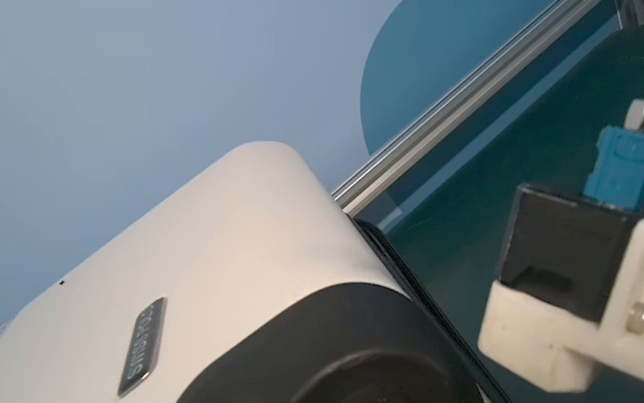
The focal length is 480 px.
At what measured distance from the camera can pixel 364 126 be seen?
55.3cm

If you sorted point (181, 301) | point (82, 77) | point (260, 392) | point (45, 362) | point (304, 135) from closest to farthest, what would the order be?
1. point (260, 392)
2. point (181, 301)
3. point (45, 362)
4. point (82, 77)
5. point (304, 135)

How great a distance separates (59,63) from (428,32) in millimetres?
347

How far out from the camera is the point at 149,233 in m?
0.27

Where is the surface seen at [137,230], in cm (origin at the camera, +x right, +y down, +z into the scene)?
(-9.9, 1.8, 29.2)

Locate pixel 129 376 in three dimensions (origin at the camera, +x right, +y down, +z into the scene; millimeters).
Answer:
(-61, 55, 165)

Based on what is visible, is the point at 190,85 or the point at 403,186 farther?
the point at 403,186

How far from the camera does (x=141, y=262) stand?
0.804 feet

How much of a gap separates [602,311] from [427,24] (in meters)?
0.49

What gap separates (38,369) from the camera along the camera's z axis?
228 millimetres

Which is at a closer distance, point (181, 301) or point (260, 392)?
point (260, 392)

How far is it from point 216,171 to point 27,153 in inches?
11.28

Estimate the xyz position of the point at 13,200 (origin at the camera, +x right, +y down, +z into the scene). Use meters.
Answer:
(-0.268, 0.005, 0.495)

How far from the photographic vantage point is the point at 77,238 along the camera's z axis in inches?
20.24

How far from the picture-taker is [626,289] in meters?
0.10

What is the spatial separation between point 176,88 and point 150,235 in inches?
10.38

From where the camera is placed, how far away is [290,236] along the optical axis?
6.94 inches

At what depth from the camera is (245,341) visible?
122 mm

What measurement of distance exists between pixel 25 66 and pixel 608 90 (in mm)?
555

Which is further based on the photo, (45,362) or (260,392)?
(45,362)

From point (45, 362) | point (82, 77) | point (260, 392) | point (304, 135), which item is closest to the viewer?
point (260, 392)

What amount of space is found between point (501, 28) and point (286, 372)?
0.55m

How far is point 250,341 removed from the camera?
120mm
